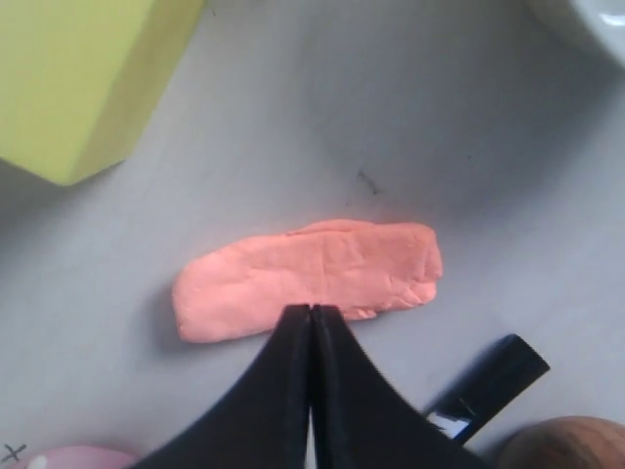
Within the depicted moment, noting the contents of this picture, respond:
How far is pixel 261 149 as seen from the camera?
0.16 metres

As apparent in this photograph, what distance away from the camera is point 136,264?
0.16m

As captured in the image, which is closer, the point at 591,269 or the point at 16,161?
the point at 16,161

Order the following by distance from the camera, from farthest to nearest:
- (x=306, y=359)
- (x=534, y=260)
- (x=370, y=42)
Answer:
(x=534, y=260), (x=370, y=42), (x=306, y=359)

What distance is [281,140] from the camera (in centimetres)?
15.8

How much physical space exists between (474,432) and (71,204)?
15.9 centimetres

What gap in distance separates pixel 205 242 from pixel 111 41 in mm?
82

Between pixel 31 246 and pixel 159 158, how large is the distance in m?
0.05

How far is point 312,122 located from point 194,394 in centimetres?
10.3

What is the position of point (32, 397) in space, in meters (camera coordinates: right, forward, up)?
(-0.093, 0.162, -0.062)

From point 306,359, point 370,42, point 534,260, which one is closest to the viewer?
point 306,359

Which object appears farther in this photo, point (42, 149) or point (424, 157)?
point (424, 157)

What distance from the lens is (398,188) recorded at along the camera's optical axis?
0.17m

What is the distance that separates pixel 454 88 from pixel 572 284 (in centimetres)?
8.9

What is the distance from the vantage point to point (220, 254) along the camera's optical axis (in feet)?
0.51

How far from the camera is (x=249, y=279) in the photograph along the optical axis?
6.17 inches

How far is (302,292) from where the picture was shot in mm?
160

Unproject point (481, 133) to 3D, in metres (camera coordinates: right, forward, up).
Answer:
(0.059, 0.167, 0.028)

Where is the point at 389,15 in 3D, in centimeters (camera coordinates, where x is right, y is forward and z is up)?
(2.5, 15.5, 6.3)

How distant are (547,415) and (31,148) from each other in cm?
20.4

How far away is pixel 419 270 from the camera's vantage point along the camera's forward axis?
0.535 feet

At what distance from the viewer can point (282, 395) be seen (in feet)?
0.25
